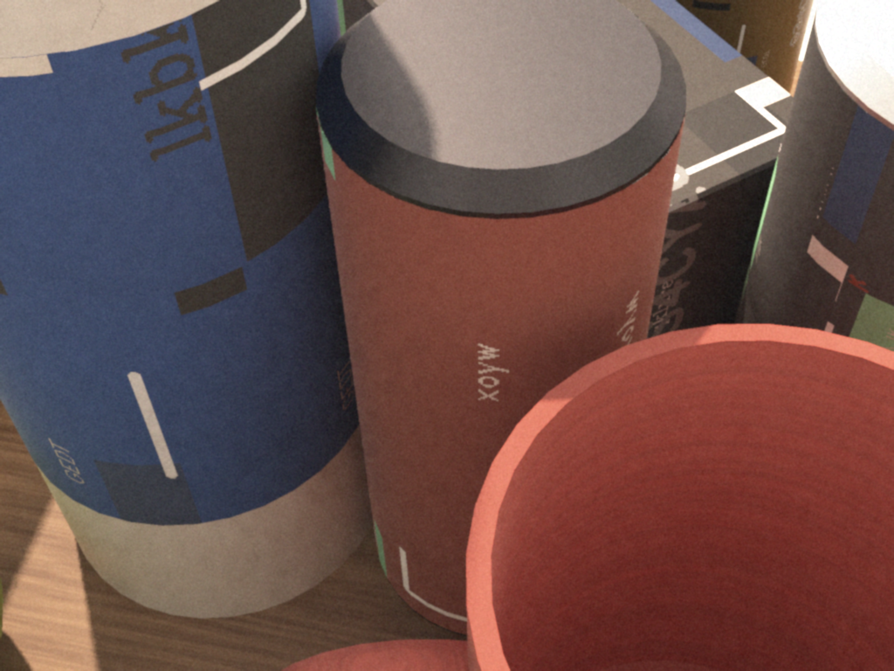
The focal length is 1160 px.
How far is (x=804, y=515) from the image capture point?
0.624 feet

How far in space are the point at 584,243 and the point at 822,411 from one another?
0.149ft

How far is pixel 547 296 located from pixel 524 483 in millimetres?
27

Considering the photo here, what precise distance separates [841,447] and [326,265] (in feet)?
0.289

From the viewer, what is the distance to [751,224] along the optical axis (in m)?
0.254

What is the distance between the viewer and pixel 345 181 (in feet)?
0.527

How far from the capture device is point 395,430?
0.651ft

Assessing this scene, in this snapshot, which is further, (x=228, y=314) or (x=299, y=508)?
(x=299, y=508)

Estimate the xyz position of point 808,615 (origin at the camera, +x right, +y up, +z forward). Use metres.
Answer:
(0.065, -0.051, 0.209)

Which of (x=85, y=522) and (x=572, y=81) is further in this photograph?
(x=85, y=522)

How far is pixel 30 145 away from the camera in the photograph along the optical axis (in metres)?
0.150

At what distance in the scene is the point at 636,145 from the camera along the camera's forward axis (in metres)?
0.154

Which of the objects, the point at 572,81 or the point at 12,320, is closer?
the point at 572,81

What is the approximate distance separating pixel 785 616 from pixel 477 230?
0.108 metres

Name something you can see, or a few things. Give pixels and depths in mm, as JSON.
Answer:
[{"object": "can", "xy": [485, 238], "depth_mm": 153}]

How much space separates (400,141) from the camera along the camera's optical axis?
0.501 ft

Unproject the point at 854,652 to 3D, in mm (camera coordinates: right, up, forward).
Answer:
(72, -56, 205)

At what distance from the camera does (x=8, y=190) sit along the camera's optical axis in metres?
0.157
